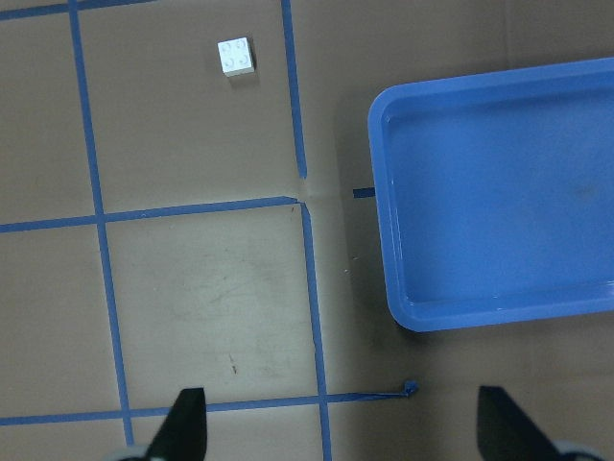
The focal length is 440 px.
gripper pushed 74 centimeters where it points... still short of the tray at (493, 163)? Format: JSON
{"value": false}
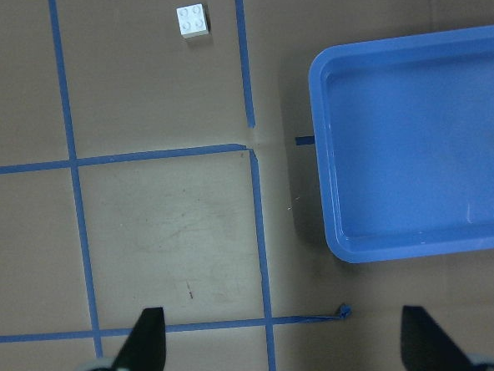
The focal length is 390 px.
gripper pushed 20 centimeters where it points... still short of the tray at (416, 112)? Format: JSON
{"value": true}
